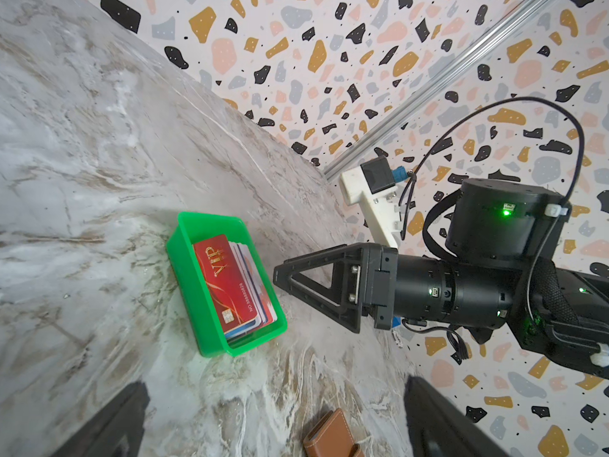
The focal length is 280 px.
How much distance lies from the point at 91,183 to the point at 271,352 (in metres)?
0.244

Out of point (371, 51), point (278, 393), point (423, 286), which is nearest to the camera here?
point (423, 286)

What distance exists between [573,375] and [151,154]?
854 mm

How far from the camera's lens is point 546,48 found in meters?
0.730

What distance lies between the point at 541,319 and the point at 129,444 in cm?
29.2

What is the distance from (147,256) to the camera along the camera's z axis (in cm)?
25.0

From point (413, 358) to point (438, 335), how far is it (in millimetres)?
106

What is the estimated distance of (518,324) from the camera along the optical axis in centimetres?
26.0

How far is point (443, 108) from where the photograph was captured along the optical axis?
0.837 metres

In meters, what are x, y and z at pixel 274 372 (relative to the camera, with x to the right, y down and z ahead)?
(-0.034, 0.147, 0.308)

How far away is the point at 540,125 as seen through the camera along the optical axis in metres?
0.724

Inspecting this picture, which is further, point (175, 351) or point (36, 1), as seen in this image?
point (36, 1)

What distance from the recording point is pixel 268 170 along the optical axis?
0.576 meters

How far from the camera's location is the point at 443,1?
0.649m

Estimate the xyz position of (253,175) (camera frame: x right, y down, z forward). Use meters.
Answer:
(-0.095, -0.088, 0.511)

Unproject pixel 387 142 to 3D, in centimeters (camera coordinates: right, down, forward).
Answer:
(24.7, -24.4, 91.0)

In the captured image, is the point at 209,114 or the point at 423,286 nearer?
the point at 423,286

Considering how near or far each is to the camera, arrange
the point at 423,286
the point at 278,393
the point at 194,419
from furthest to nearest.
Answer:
the point at 278,393, the point at 423,286, the point at 194,419

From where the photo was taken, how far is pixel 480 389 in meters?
0.692

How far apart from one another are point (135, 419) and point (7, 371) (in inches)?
5.10

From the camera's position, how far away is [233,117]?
1.893 feet

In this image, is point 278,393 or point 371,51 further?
point 371,51

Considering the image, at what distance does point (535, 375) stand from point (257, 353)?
66.1cm
